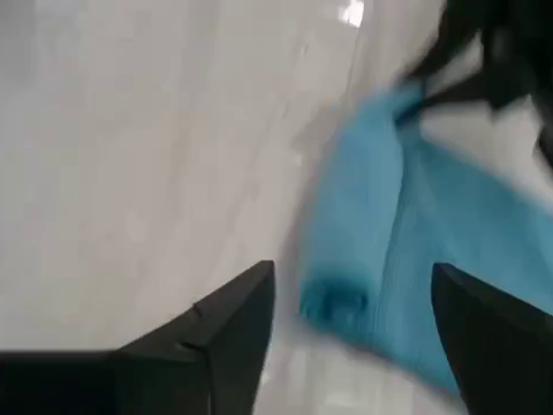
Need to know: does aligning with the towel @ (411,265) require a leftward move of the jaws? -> Nope.
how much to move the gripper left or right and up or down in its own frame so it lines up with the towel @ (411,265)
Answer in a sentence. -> To center the towel @ (411,265) on the tool axis, the gripper moves 3.9 centimeters right and 4.4 centimeters down.
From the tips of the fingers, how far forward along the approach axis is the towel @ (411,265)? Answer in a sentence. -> To be level with the towel @ (411,265), the gripper must still advance 8.3 centimeters.
